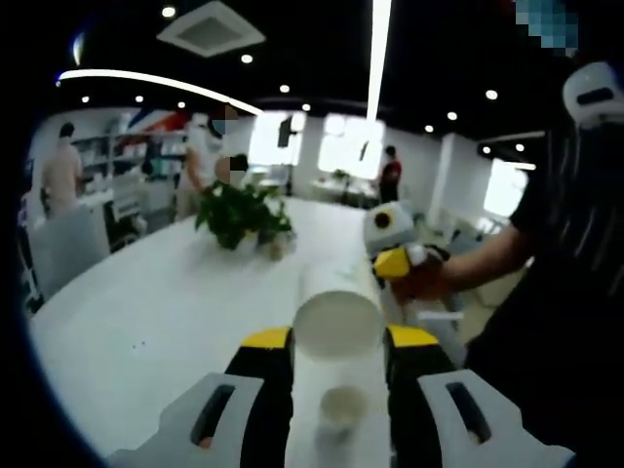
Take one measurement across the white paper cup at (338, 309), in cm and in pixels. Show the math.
Actual size ≈ 4.9 cm
Edge pixels: (296, 311), (381, 308)
Apparent size = sqrt((381 - 296)^2 + (311 - 308)^2) = 85 px
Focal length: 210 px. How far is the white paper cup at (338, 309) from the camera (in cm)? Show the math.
Depth = focal length * actual size / apparent size = 210 * 4.9 / 85 = 12.1 cm
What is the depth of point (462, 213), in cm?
434.2
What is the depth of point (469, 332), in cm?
155.5
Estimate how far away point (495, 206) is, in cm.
401.2
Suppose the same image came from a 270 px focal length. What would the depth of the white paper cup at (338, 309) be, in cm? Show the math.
Depth = focal length * actual size / apparent size = 270 * 4.9 / 85 = 15.6 cm
